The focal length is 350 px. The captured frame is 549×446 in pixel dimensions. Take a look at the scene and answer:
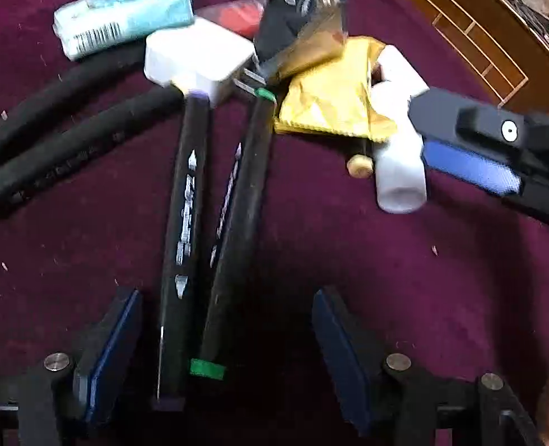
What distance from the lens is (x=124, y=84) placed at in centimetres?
16.5

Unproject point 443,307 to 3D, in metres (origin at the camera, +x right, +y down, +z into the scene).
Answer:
(0.103, 0.050, 0.184)

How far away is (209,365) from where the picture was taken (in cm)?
11.2

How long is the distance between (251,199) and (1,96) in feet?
0.483

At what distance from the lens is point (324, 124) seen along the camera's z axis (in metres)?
0.178

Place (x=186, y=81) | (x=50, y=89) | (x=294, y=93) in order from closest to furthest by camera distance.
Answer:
1. (x=50, y=89)
2. (x=186, y=81)
3. (x=294, y=93)

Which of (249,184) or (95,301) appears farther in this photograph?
(249,184)

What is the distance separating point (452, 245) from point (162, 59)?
210 mm

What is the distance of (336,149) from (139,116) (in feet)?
0.378

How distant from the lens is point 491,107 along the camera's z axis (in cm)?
9.5

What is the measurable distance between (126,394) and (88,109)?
0.447ft

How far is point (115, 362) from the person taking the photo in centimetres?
8.0

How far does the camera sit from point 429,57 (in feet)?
1.088

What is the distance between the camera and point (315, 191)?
0.181m

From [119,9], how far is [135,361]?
0.568ft

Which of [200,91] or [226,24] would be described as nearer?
[200,91]

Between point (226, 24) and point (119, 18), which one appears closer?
point (119, 18)

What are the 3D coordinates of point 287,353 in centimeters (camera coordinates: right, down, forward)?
(0.7, 5.5, 14.0)

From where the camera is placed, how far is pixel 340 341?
3.63 inches

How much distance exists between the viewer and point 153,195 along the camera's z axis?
146 mm

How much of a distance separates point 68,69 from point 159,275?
0.130 meters

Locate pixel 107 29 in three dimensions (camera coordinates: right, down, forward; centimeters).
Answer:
(-8.4, -10.1, 14.3)

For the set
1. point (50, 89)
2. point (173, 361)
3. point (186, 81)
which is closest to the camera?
point (173, 361)
